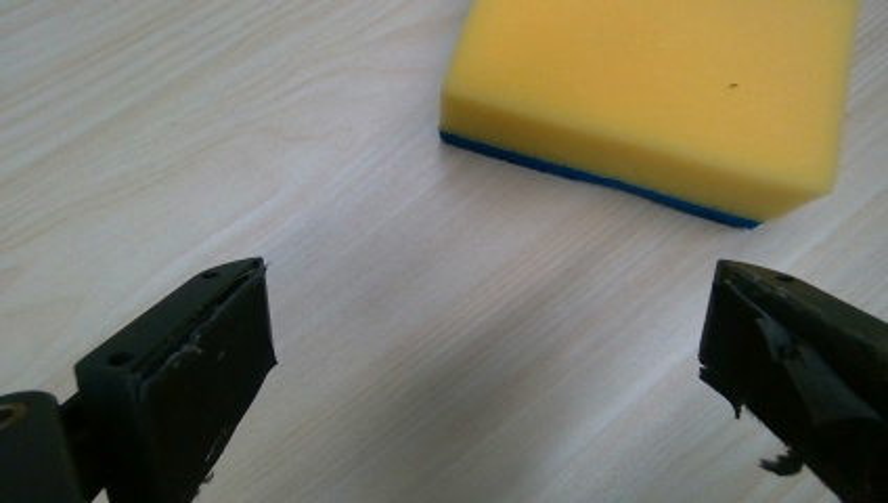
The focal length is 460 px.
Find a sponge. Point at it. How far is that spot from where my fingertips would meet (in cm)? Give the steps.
Where the fingertips would meet: pixel (482, 281), depth ~ 11.4 cm
Sponge: pixel (667, 99), depth ~ 12.9 cm
Ahead = object depth - fingertip depth = 12.9 - 11.4 = 1.5 cm
Right of the fingertips ~ 5.4 cm
Down from the fingertips ~ -5.1 cm
Straight-line distance = sqrt(ahead**2 + right**2 + down**2) = sqrt(1.5**2 + 5.4**2 + (-5.1)**2) = 7.6 cm
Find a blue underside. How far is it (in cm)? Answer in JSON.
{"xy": [451, 139], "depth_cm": 15.5}
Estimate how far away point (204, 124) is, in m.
0.16
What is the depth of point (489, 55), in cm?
13.2
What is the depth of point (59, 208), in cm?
15.4
